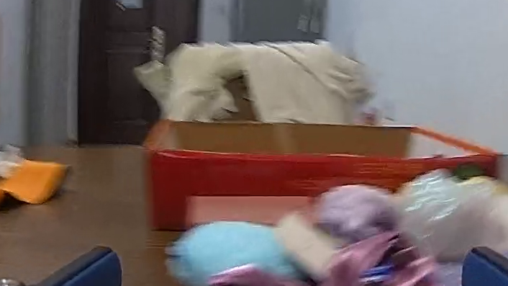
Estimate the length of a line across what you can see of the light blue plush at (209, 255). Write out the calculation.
Physical size: about 7.3 cm
Edges: (167, 261), (281, 247)
Apparent size = sqrt((281 - 167)^2 + (261 - 247)^2) = 115 px
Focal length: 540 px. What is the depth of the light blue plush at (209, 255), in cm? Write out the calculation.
Distance = focal length * physical size / apparent size = 540 * 7.3 / 115 = 34.3 cm
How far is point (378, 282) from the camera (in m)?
0.249
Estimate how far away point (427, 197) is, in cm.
31.4
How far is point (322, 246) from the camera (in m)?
0.314
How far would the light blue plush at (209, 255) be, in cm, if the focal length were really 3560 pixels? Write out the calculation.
Distance = focal length * physical size / apparent size = 3560 * 7.3 / 115 = 226.0 cm
